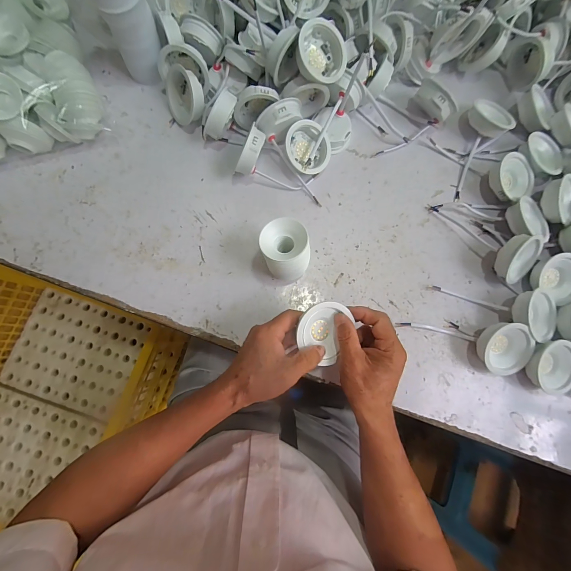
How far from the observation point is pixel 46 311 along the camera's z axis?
106.4cm

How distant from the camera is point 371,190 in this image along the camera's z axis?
0.45 meters

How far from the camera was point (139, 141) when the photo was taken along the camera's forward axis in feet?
1.46

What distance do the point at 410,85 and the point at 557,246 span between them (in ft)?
1.12

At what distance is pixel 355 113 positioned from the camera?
18.34 inches

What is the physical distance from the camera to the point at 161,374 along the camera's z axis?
86.0 cm

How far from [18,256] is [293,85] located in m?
0.45

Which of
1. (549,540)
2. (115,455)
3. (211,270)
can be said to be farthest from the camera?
(549,540)

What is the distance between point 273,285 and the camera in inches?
16.23

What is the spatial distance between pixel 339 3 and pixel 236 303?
1.479 ft

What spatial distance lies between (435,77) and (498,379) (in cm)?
48.9

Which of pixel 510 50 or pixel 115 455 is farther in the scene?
pixel 510 50

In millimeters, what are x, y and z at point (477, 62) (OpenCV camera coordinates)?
(313, -363, 476)

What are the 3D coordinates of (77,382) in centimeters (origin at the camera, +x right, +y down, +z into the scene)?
(-73.2, 34.2, 102.6)

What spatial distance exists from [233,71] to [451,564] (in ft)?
2.21

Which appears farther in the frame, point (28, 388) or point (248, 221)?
point (28, 388)

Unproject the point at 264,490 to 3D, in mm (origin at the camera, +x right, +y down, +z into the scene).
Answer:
(-21, 204, 291)

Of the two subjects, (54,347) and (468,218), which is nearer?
(468,218)

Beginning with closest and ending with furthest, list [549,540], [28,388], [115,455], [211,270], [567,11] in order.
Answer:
[115,455] < [211,270] < [567,11] < [549,540] < [28,388]

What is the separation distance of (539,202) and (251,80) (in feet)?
1.55

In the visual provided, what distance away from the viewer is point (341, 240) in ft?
1.41

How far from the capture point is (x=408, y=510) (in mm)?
305

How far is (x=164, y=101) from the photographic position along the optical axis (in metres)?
0.46
